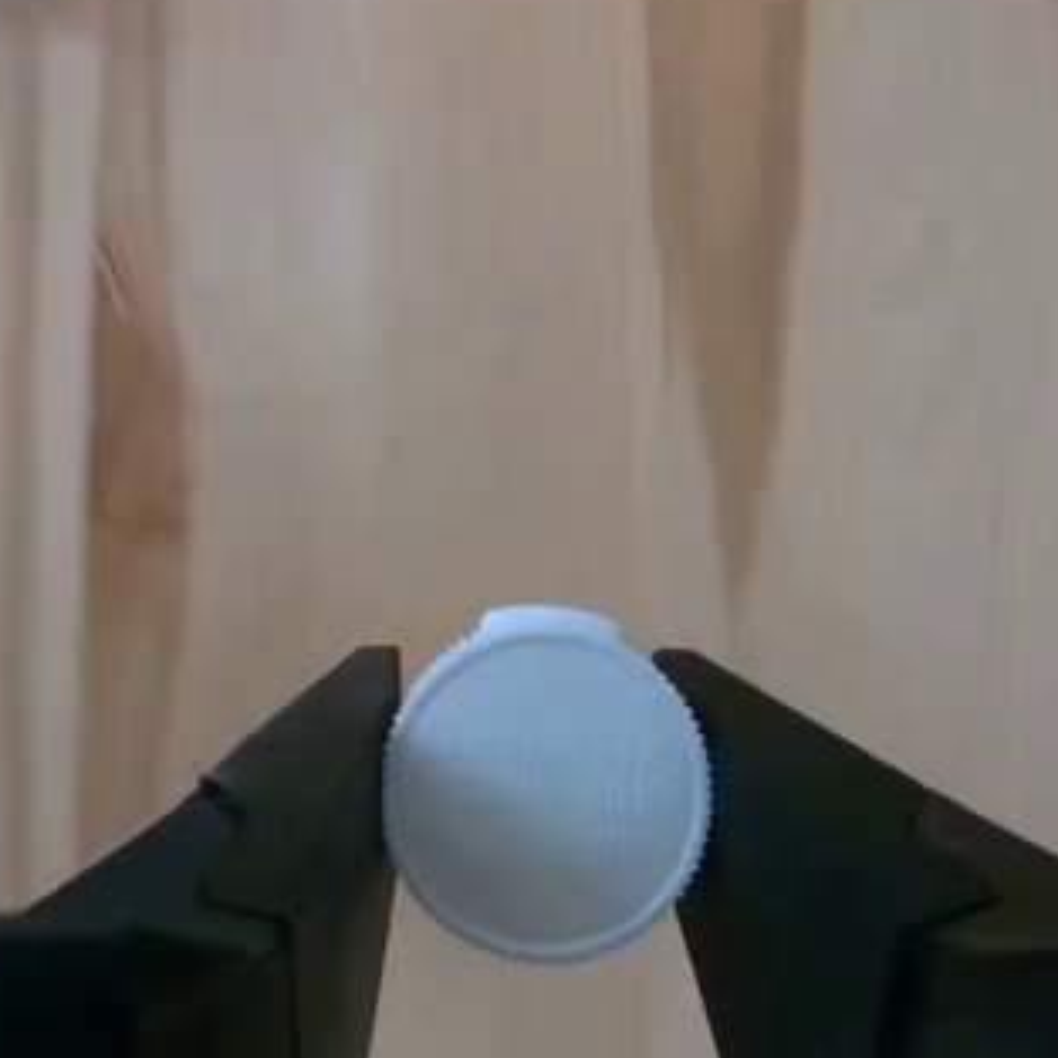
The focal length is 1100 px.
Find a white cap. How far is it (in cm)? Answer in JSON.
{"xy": [545, 758], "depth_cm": 8.5}
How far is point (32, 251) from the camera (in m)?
0.173
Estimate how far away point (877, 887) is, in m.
0.063
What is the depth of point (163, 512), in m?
0.170
